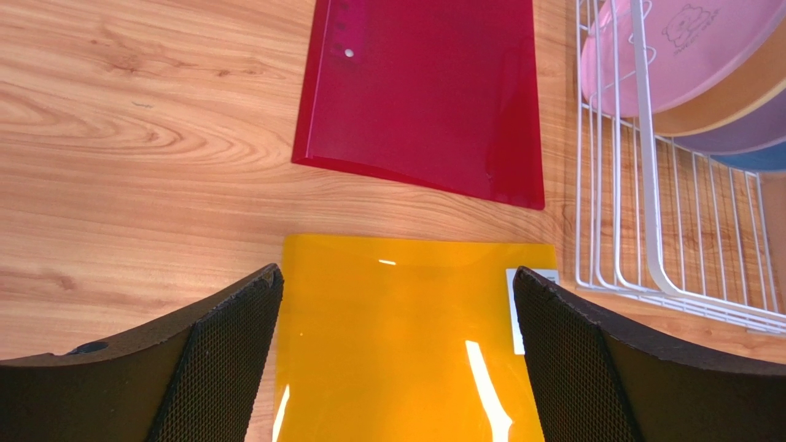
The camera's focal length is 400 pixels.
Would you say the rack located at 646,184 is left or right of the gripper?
right
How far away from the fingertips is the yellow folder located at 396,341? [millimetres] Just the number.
174
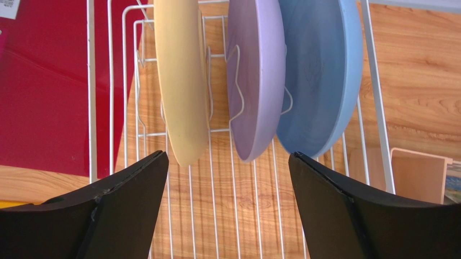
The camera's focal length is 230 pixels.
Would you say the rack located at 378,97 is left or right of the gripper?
right
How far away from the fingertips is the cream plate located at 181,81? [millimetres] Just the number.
61
